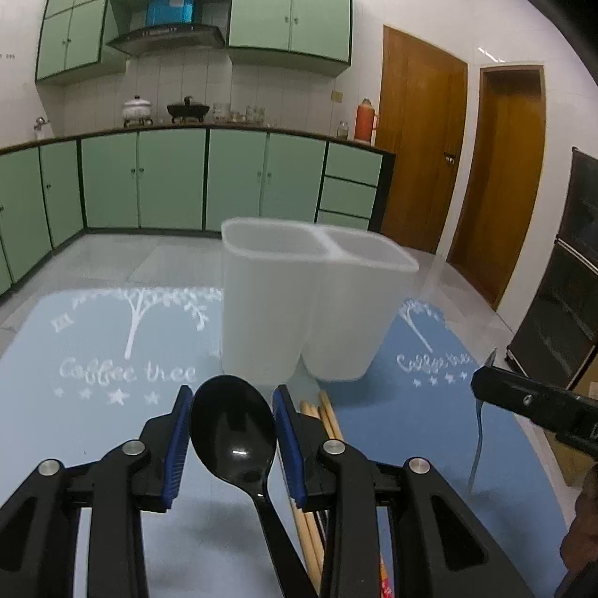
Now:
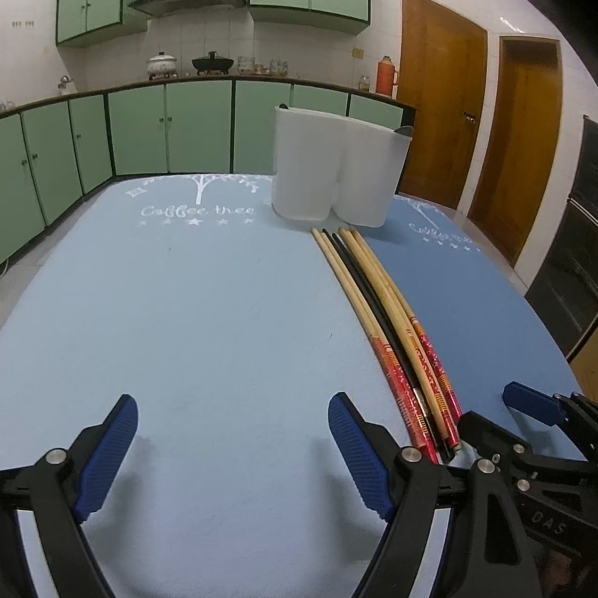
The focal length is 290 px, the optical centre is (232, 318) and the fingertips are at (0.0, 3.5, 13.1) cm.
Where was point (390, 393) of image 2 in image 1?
out of view
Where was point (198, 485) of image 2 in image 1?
out of view
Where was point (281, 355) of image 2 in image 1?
out of view
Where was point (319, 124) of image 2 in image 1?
[284, 266]
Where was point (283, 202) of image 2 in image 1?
[235, 357]
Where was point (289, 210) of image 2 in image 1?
[242, 369]
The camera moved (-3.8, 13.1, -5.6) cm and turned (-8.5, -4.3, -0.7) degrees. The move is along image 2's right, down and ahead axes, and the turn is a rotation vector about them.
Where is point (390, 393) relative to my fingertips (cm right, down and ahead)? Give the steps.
Match in image 1: out of view, so can't triangulate
Depth by eye ≈ 14.9 cm
Right of the camera ≈ 9.4 cm
Down from the camera ≈ 4.5 cm
Offset = (right, down, depth) - fingertips = (9.4, 4.5, 14.9) - (0.0, 3.5, 13.1) = (9.4, 1.0, 1.8) cm
Would closing now pinch that exact spot? no
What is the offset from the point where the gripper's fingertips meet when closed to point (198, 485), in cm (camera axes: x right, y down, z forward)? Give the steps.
Match in image 1: out of view, so can't triangulate
Depth by eye ≈ 11.4 cm
Right of the camera ≈ -1.5 cm
Down from the camera ≈ 7.5 cm
Offset = (right, down, depth) - fingertips = (-1.5, 7.5, 11.4) - (0.0, 3.5, 13.1) = (-1.5, 4.0, -1.7) cm
Would closing now pinch that exact spot? no
